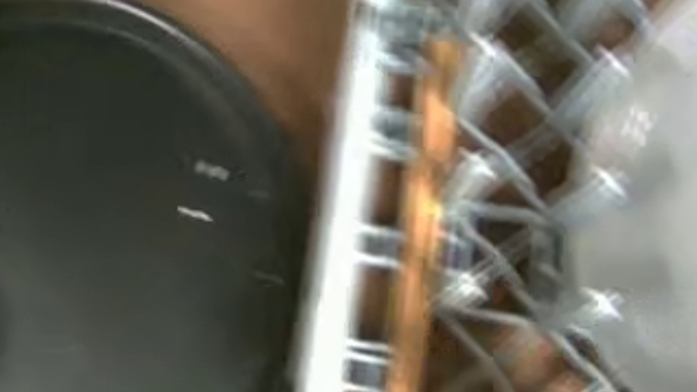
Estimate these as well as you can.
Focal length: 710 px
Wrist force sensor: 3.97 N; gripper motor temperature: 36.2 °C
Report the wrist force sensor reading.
3.97 N
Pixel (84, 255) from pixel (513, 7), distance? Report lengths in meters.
0.287 m
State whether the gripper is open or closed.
Can't tell from this photo
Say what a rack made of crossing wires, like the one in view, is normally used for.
A wire rack like this is normally used to hold things while letting air or water pass through.
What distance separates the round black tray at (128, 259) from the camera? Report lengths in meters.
0.399 m
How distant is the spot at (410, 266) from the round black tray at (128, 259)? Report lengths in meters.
0.159 m
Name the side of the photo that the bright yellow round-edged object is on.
It's black, not yellow; left side
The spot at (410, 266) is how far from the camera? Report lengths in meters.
0.386 m
